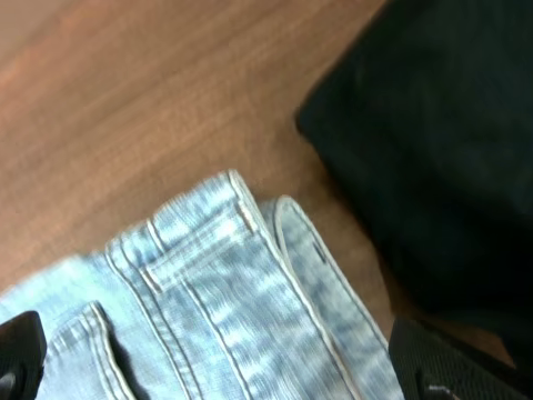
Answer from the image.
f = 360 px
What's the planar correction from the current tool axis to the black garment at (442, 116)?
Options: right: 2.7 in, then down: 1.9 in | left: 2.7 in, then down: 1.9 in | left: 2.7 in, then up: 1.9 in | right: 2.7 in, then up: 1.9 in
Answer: right: 2.7 in, then up: 1.9 in
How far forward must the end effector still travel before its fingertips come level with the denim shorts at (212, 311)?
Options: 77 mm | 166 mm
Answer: 77 mm
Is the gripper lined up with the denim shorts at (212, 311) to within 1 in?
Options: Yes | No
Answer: No
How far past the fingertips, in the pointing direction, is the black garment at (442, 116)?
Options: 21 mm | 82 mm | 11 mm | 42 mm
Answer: 42 mm
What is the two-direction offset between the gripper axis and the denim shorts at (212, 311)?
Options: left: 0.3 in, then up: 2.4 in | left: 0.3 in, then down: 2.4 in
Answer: left: 0.3 in, then down: 2.4 in
